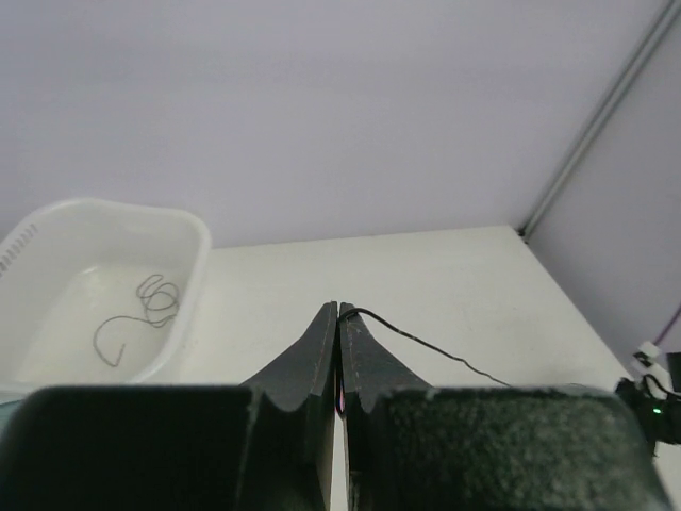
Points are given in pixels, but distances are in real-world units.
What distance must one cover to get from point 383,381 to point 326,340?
0.028 meters

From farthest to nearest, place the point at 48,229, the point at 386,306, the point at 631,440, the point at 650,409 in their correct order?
the point at 386,306
the point at 48,229
the point at 650,409
the point at 631,440

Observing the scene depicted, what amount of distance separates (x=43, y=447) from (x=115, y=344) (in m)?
0.765

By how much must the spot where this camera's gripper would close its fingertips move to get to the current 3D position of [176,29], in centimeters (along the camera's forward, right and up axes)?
(42.3, -20.0, 34.1)

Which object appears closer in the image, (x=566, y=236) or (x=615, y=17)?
(x=615, y=17)

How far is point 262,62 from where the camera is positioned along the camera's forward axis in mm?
635

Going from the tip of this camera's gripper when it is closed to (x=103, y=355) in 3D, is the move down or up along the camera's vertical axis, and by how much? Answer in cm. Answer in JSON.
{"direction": "down", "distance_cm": 12.9}

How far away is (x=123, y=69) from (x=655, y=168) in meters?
0.975

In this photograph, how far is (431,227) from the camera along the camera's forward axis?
1.043m

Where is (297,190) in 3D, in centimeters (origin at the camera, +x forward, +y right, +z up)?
(84.2, -5.6, 15.2)

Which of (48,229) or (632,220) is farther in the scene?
(632,220)

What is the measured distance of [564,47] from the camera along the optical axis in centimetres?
75.0

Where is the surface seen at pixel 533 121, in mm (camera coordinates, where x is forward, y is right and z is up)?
(869, 444, 305)

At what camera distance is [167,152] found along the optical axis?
708 millimetres

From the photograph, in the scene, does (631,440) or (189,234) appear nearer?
(631,440)

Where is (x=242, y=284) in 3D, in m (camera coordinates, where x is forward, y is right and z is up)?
(0.840, -0.166, -0.038)

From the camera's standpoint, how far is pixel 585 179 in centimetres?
96.7

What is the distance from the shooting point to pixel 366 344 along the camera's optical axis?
0.104 m

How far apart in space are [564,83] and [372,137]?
410 millimetres

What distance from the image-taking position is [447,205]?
1000 millimetres

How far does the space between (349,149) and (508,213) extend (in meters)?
0.530

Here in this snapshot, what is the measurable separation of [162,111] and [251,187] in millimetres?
211

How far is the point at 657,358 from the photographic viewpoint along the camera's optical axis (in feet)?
2.067

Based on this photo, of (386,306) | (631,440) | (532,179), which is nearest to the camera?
(631,440)

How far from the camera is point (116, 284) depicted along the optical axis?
796mm

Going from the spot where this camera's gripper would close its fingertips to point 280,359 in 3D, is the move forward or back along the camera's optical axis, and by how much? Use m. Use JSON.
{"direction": "back", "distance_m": 0.056}

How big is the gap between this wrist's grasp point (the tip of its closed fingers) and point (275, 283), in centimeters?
71.3
